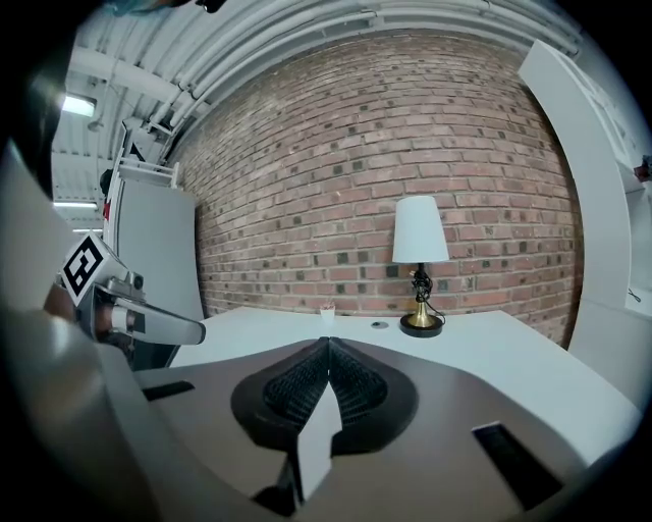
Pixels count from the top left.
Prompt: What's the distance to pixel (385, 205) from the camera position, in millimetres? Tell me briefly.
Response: The estimated depth of pixel (385, 205) from the camera is 516 millimetres.

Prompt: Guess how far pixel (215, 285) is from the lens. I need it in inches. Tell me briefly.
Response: The z-distance from the camera to pixel (215, 285) is 35.4 inches.

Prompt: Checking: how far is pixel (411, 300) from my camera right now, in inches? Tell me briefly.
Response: In this image, the depth of pixel (411, 300) is roughly 19.8 inches.

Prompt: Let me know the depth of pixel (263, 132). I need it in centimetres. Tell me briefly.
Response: The camera is separated from pixel (263, 132) by 69.8 centimetres.

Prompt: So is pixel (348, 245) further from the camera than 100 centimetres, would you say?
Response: No.

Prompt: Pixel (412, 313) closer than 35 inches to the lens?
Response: Yes.

